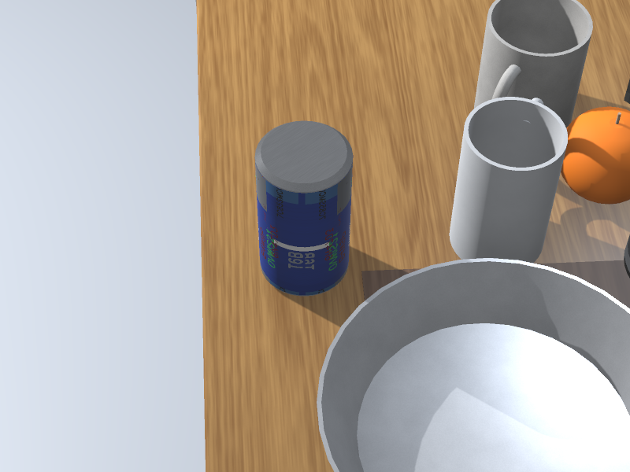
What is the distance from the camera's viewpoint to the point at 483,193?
2.767 feet

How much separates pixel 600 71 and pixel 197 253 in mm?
1132

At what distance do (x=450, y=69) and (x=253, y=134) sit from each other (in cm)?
18.4

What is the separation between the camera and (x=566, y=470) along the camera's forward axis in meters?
0.794

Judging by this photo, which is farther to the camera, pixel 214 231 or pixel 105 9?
pixel 105 9

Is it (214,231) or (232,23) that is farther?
(232,23)

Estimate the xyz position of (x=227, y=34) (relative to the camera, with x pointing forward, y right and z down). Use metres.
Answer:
(1.073, -0.078, -0.178)

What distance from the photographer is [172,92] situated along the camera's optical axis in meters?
2.322

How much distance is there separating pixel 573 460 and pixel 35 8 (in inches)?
76.17

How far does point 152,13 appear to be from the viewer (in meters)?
2.469

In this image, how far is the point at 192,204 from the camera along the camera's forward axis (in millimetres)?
2142

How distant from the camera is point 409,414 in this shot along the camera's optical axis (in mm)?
820

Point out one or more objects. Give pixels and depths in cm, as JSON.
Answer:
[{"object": "can", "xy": [304, 206], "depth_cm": 80.8}]

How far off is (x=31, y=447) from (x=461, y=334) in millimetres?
1132

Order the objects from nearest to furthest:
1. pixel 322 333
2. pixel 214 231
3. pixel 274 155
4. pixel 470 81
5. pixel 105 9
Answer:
1. pixel 274 155
2. pixel 322 333
3. pixel 214 231
4. pixel 470 81
5. pixel 105 9

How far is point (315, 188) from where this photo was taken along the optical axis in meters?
0.797

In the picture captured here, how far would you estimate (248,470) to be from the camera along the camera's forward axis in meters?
0.798

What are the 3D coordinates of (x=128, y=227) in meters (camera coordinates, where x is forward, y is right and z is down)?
(2.106, -0.323, -0.014)
